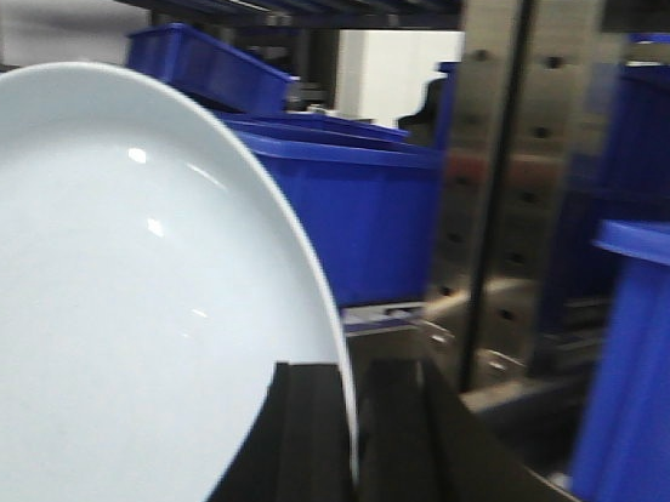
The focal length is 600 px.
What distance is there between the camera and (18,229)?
0.182 m

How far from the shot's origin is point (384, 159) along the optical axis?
598 mm

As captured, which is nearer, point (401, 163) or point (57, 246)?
point (57, 246)

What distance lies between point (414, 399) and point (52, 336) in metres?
0.125

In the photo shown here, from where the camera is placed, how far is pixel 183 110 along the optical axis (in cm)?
16.2

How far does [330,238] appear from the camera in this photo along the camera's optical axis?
612mm

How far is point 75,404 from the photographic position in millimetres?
175

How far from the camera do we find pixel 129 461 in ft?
0.557

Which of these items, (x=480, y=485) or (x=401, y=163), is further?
(x=401, y=163)

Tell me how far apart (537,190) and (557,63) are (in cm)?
9.7

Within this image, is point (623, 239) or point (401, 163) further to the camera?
point (401, 163)

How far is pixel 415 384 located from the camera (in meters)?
0.100

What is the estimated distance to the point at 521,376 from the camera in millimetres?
508

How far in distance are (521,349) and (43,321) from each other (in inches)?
16.02

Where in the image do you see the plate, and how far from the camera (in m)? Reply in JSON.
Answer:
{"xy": [107, 332], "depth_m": 0.172}

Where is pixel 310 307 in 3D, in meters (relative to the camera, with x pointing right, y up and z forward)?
(-0.006, -0.014, 0.154)

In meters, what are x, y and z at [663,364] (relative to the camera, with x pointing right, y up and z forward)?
(0.162, -0.056, 0.296)

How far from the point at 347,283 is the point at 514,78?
0.271 meters
